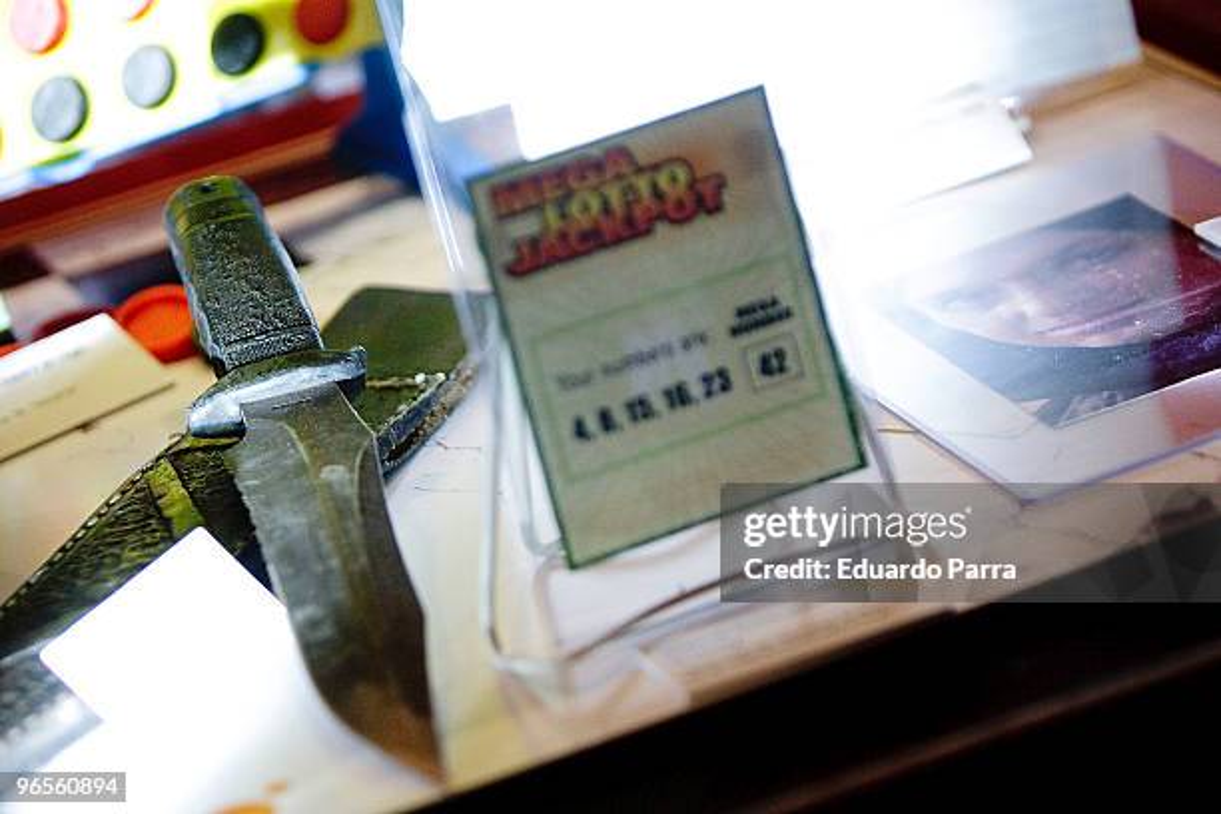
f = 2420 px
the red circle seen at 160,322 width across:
3.4 centimetres
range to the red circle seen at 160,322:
99.0 centimetres
